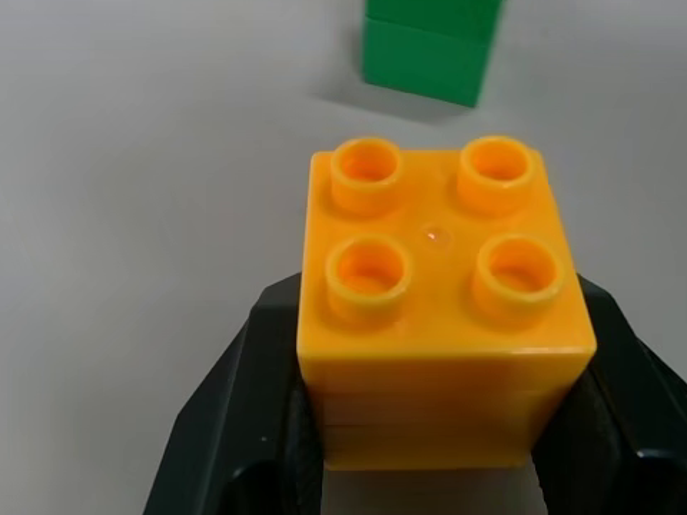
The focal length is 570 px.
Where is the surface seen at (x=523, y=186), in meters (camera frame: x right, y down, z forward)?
(0.023, -0.009, 0.072)

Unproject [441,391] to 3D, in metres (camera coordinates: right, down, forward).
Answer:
(0.012, 0.016, 0.067)

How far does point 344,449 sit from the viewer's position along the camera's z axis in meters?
0.080

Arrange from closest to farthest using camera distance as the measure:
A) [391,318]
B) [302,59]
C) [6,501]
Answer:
[391,318] < [6,501] < [302,59]

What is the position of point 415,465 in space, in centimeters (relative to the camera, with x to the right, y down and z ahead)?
(1.0, 2.9, 7.7)

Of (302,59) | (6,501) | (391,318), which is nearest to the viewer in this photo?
(391,318)

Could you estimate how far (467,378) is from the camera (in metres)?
0.065

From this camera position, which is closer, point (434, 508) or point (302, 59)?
point (434, 508)

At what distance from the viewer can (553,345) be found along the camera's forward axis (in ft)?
0.204

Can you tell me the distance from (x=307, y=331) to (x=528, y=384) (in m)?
0.027

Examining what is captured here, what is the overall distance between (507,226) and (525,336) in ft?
0.053

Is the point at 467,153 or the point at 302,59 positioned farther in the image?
the point at 302,59

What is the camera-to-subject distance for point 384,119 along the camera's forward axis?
0.467 feet

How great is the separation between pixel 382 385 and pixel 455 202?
0.027 m

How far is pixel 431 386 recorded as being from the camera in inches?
2.63

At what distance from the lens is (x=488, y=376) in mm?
65

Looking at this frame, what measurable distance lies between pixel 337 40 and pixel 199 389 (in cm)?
12.1

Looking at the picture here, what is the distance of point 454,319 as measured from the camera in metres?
0.064

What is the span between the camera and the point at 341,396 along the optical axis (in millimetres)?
69

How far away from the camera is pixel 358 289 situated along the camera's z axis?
6.9cm

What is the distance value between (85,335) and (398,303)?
67mm

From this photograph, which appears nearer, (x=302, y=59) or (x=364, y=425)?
(x=364, y=425)
